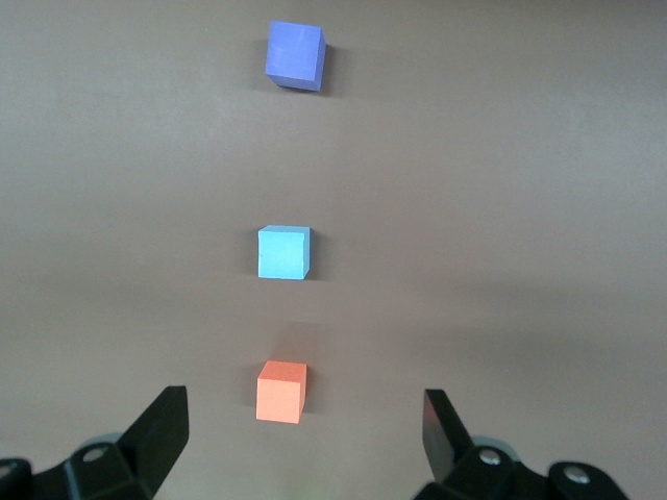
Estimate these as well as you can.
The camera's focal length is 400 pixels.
### What's the depth to the surface at (x=377, y=467) (cm)?
62.9 centimeters

### what's the real distance the surface at (x=393, y=480) to the surface at (x=20, y=263)
(in cm)
66.3 centimeters

### Who is nearer to the camera, the surface at (x=20, y=263) or the surface at (x=410, y=65)?
the surface at (x=410, y=65)

